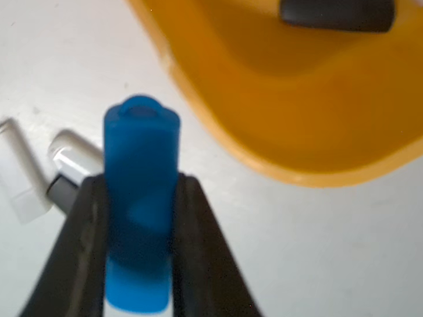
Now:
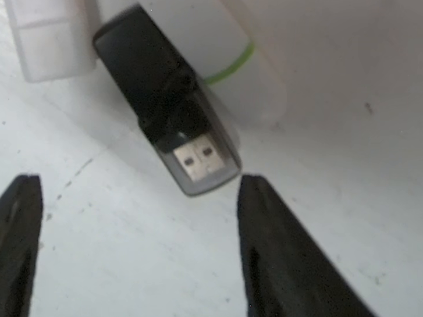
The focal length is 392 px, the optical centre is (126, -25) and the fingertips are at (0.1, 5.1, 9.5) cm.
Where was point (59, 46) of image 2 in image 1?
[31, 203]
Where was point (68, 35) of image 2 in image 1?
[34, 196]
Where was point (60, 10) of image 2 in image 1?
[27, 185]
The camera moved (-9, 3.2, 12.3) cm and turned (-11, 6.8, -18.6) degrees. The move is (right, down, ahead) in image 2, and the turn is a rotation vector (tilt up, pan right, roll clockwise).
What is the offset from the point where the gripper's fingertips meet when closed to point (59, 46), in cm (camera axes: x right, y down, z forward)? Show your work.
Match in image 1: (31, 203)
Lens distortion: small
With the camera's turn undone = (31, 203) rotated by (11, -6.8, 18.6) degrees = (-64, 74)
Disparity in x = -64 − 59 = -123 px
Pixels from centre = -64 − 126 = -190 px
Depth = (focal length × move right − pixels from centre × move ahead) / disparity = (392 × (-9) − (-190) × 12.3) / (-123) = (-3528 − (-2337)) / (-123) = -1191 / (-123) = 9.7 cm
Right of the camera ≈ -1.7 cm
Down from the camera ≈ 1.6 cm
Offset = (right, down, depth) − fingertips = (-1.7, 1.6, 9.7) − (0.1, 5.1, 9.5) = (-1.8, -3.5, 0.2) cm
Would the fingertips close on that exact spot? no
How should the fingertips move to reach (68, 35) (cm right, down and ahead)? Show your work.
Match in image 1: (34, 196)
Lens distortion: small
With the camera's turn undone = (34, 196) rotated by (11, -6.8, 18.6) degrees = (-60, 68)
Disparity in x = -60 − 68 = -128 px
Pixels from centre = -60 − 126 = -186 px
Depth = (focal length × move right − pixels from centre × move ahead) / disparity = (392 × (-9) − (-186) × 12.3) / (-128) = (-3528 − (-2287.8)) / (-128) = -1240.2 / (-128) = 9.7 cm
Right of the camera = (x − centre x) × depth / focal length = (68 − 126) × 9.7 / 392 = -1.4 cm
Down from the camera = (y − centre y) × depth / focal length = (35 − (-25)) × 9.7 / 392 = 1.5 cm
Offset = (right, down, depth) − fingertips = (-1.4, 1.5, 9.7) − (0.1, 5.1, 9.5) = (-1.5, -3.6, 0.2) cm
Would the fingertips close on that exact spot? no
